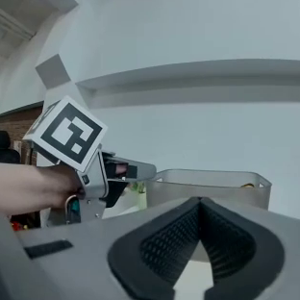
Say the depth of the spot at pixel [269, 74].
About 49.4 centimeters
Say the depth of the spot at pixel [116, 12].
About 86.8 centimeters
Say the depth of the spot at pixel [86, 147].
About 16.2 centimeters
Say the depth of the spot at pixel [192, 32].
About 56.1 centimeters
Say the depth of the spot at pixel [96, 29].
About 94.2 centimeters
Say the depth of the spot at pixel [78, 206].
About 17.6 centimeters
